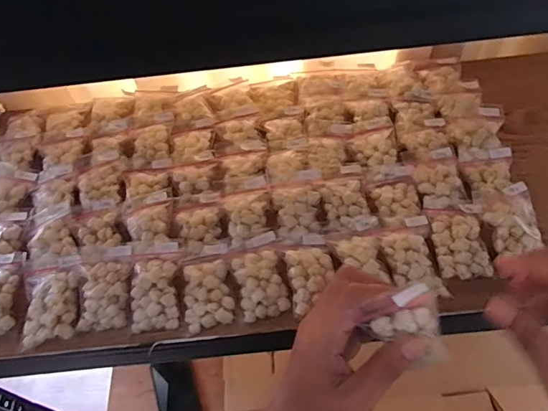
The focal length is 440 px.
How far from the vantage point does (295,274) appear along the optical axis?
1.144 feet

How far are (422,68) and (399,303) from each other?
0.323 m

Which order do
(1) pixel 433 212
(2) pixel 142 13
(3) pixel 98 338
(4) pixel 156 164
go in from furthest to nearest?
(4) pixel 156 164 > (1) pixel 433 212 > (3) pixel 98 338 > (2) pixel 142 13

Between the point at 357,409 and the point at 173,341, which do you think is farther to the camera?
the point at 173,341

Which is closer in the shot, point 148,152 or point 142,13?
point 142,13

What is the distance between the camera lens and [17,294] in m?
0.351

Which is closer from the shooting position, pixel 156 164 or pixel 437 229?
pixel 437 229

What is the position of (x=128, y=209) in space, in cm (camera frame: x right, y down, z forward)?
(-13.0, 0.4, 39.3)

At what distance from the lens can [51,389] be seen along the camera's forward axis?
99.7cm

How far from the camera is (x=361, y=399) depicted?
26.0 centimetres

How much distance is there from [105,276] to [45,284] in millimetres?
48

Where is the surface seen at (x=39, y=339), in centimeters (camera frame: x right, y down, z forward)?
(-17.9, 10.2, 33.3)

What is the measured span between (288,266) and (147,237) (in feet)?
0.397

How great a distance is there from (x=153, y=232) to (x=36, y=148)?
0.171 m

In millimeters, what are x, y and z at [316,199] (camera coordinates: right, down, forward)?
(38, -6, 391)

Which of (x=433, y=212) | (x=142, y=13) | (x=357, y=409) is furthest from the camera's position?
(x=433, y=212)

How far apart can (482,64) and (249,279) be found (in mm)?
357

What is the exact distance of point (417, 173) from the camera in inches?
15.67

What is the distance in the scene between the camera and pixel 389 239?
36.2 cm

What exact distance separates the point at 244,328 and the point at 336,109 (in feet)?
0.789

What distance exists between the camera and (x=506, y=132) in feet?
1.457

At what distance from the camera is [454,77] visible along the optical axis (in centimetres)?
47.0

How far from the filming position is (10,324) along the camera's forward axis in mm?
348
